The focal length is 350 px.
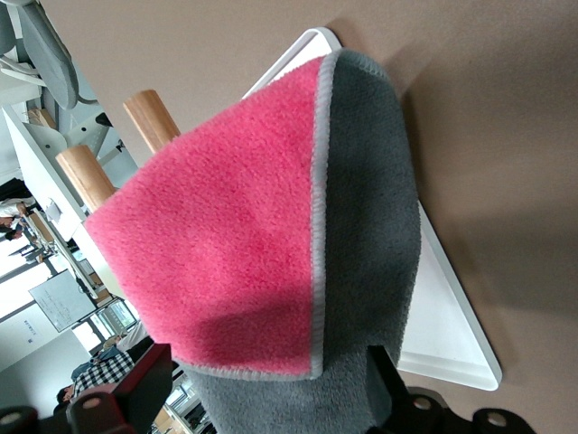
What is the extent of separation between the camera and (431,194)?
18.9 centimetres

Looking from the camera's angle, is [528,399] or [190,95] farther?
[190,95]

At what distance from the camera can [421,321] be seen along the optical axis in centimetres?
24.0

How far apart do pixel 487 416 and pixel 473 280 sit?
0.113m

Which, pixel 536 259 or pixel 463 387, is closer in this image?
pixel 536 259

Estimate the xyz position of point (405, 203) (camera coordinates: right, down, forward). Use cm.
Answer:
(5.4, -0.8, 16.4)

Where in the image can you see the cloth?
[235,244]

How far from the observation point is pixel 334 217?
14.4 centimetres

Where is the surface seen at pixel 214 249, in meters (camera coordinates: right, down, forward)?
(-0.033, 0.012, 0.148)

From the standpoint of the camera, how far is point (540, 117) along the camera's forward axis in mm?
137

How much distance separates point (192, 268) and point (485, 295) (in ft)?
0.527

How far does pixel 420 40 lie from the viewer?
154 mm

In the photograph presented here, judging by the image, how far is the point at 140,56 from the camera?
0.336m

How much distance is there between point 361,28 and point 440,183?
0.285 ft

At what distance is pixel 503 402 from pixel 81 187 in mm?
283

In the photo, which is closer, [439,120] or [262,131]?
[262,131]

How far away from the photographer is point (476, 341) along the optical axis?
0.207 m

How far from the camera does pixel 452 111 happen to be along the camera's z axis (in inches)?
6.28
